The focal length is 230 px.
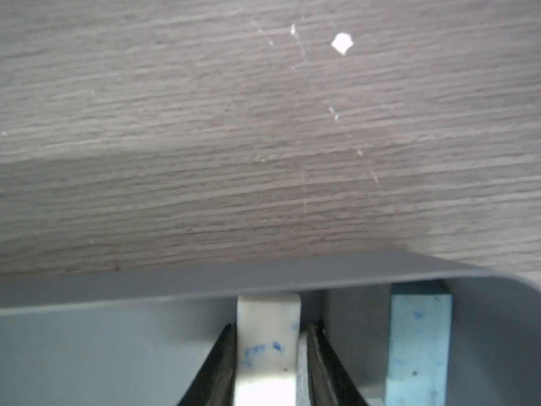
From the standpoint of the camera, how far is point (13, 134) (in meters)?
0.10

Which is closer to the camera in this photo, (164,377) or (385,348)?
(385,348)

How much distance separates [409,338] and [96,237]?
13.4cm

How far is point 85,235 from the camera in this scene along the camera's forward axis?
10.1cm

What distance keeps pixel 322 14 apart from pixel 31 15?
4.51 inches

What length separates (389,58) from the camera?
8.8cm

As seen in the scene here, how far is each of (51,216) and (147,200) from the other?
1.68 inches

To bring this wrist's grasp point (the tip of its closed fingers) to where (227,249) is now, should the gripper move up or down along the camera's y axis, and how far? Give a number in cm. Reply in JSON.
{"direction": "up", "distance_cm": 3.2}

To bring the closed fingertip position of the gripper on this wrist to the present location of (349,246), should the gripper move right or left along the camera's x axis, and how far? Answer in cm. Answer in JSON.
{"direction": "right", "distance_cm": 3.0}

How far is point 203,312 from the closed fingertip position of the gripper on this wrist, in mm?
35

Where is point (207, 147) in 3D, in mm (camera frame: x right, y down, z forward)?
(-26, -22, 95)

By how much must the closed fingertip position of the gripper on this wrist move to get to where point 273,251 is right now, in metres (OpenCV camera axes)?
(-0.003, -0.031, 0.003)

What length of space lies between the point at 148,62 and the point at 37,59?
45 millimetres

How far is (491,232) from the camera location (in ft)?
0.30

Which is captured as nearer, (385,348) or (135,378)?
(385,348)

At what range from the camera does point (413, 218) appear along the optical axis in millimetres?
94

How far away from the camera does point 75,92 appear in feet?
0.31

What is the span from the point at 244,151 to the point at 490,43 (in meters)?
0.10

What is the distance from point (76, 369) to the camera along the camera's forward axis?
107 millimetres

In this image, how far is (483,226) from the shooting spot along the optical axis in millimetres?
92

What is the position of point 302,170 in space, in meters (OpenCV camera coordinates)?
(0.014, -0.013, 0.094)

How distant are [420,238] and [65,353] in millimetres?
165

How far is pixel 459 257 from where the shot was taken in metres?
0.09

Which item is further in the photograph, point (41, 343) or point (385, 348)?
point (41, 343)

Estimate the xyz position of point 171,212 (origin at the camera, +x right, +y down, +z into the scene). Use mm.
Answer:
(-42, 4, 99)
